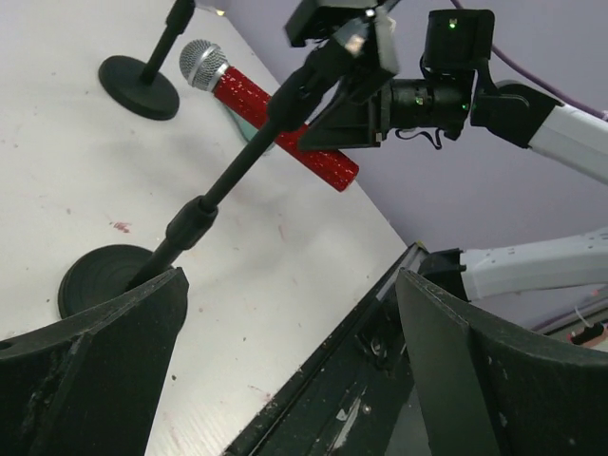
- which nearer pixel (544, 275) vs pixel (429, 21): pixel (429, 21)
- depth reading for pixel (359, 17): 163 millimetres
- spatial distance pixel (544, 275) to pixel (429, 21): 333 millimetres
